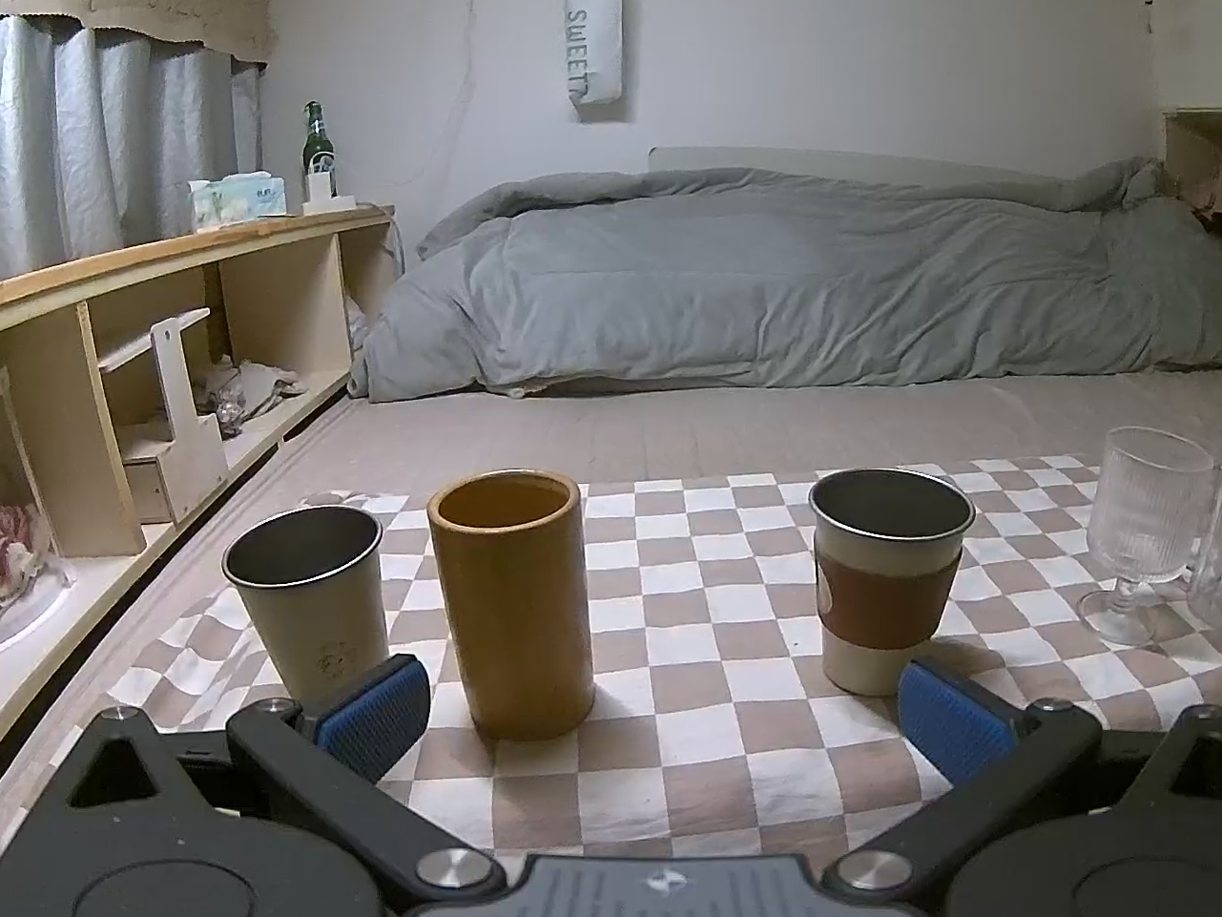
* **d(the taller tan cylinder cup located at column 514, row 601, the checked cloth located at column 714, row 658):** 5.5 in
* **longest extent of the taller tan cylinder cup located at column 514, row 601:** 5.4 in
* **the taller tan cylinder cup located at column 514, row 601 width (real):** 2.7 in
* **nearer to lens (the bed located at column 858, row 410 / the plain metal cup located at column 309, row 596):** the plain metal cup
* **distance the bed to the brown sleeve located at column 886, row 588:** 30.6 in
